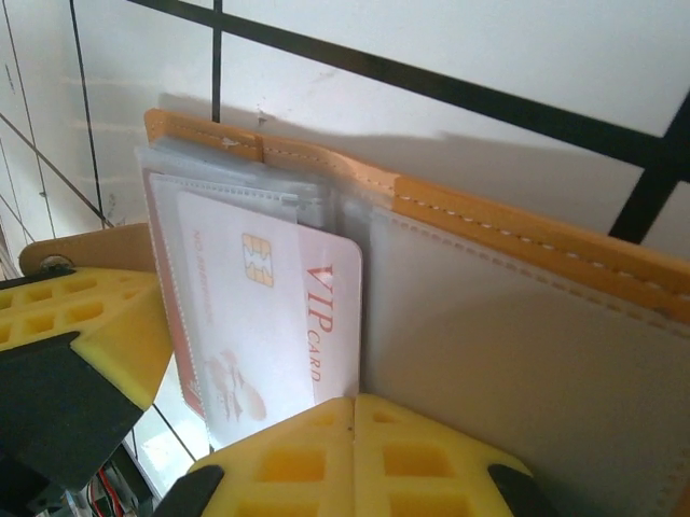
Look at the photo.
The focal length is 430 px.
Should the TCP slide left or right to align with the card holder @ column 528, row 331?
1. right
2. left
1. right
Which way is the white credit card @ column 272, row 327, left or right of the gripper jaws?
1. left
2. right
1. left
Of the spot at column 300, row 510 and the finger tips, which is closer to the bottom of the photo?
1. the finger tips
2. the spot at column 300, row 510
2. the spot at column 300, row 510
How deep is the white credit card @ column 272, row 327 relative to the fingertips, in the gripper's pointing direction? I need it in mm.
14 mm
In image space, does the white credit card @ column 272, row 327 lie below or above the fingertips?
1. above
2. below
1. above
